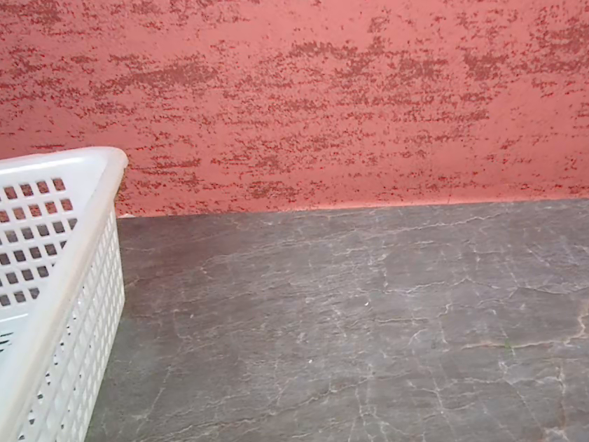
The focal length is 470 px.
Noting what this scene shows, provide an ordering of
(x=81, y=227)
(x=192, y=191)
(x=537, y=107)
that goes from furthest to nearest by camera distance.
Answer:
(x=192, y=191)
(x=537, y=107)
(x=81, y=227)

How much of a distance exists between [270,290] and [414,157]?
19.0 centimetres

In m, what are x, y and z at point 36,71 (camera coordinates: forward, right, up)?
(0.525, -0.232, 0.127)

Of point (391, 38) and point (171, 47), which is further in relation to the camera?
point (171, 47)

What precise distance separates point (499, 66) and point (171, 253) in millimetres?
332

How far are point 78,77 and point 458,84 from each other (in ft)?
1.17

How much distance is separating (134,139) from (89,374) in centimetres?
28.3

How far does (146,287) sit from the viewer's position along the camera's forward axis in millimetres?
423

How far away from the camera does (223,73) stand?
18.56 inches

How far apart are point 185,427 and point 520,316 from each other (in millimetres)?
219

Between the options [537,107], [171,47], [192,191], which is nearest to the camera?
[537,107]

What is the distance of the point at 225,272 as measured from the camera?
41.6cm

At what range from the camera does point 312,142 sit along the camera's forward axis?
0.48 metres

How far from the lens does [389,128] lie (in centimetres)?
45.1

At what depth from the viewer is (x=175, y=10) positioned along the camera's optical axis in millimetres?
457

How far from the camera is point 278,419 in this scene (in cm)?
27.1

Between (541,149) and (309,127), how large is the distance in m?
0.22

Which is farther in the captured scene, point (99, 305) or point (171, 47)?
point (171, 47)

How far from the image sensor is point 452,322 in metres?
0.30

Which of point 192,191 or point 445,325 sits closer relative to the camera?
point 445,325

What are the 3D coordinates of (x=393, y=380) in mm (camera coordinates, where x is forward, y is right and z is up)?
(273, 61, -90)

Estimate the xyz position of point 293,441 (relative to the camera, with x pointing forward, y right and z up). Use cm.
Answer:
(25.6, 0.1, -11.4)

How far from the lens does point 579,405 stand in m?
0.22
